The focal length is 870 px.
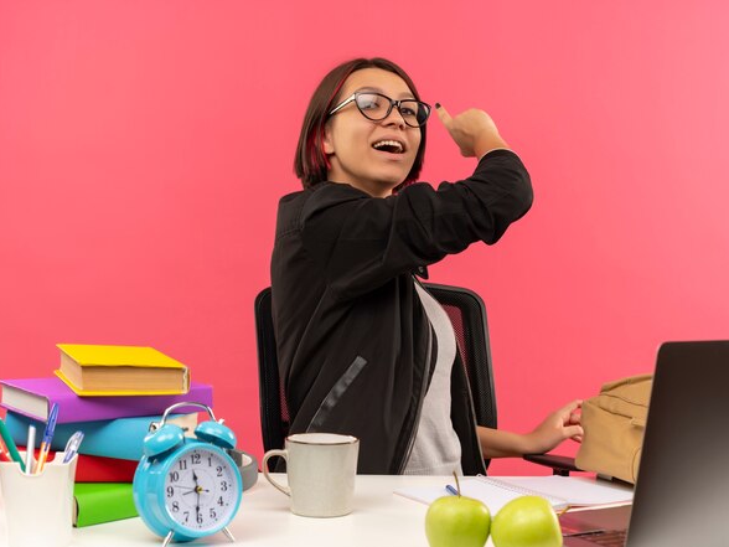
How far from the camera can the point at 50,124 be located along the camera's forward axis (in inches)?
109

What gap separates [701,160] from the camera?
3053mm

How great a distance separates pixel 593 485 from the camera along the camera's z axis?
4.25ft

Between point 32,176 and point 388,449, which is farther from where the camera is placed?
point 32,176

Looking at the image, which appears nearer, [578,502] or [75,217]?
[578,502]

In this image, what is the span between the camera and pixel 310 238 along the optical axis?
1655 mm

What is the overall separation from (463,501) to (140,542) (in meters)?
0.35

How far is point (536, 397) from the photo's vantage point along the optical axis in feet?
9.46

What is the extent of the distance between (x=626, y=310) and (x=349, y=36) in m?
1.32

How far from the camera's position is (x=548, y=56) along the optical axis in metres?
2.99

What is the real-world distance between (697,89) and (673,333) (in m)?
0.86

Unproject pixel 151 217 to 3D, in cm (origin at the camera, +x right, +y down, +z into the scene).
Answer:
(-68, -18, 277)

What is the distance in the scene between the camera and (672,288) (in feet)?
9.84

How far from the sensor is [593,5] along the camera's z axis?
3008mm

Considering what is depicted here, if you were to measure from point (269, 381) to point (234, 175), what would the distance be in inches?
47.7

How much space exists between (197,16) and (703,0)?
1759mm

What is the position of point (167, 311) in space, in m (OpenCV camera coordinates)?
(-0.63, 0.12, 2.75)

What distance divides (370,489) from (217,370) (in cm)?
161

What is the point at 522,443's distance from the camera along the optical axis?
1752 millimetres

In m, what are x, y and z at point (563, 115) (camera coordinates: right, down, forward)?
(0.69, -0.54, 2.99)

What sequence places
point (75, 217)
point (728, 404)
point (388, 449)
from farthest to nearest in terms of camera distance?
point (75, 217) → point (388, 449) → point (728, 404)

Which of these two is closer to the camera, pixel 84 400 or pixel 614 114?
pixel 84 400

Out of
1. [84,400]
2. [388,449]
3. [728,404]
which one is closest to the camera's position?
[728,404]
